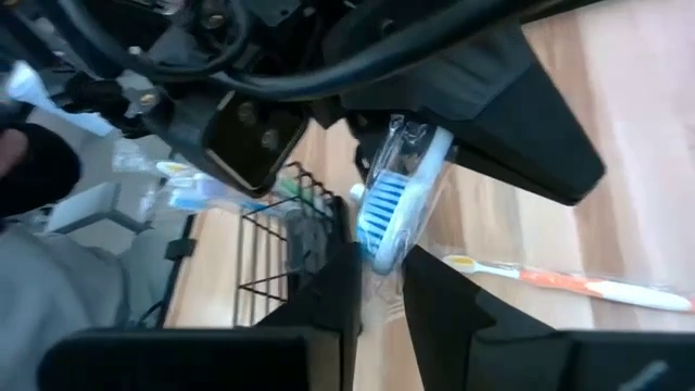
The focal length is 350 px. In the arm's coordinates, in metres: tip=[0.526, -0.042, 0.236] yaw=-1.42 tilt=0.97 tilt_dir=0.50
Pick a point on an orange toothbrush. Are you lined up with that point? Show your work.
Orange toothbrush: at (566, 285)
Where the gripper would land if lowered straight down: (382, 256)
Gap right in the picture ≈ 0.071 m
Gap up in the picture ≈ 0.042 m (as if seen from straight overhead; perspective puts the point's pixel below the landing spot)
Picture right, in the arm's axes = (cos(yaw), sin(yaw)) = (cos(-1.42), sin(-1.42)) = (0.150, -0.989)
Picture up, in the arm's axes = (-sin(yaw), cos(yaw)) = (0.989, 0.150)
Move = gap right × picture right + gap up × picture up = 0.071 × (0.150, -0.989) + 0.042 × (0.989, 0.150) = (0.052, -0.064) m
Target = tip + move = (0.526, -0.042) + (0.052, -0.064) = (0.578, -0.106) m
Distance to move = √(0.052² + (-0.064)²) = 0.082 m
Lined up (within 0.02 m)? 0.082 ≥ 0.02, so no
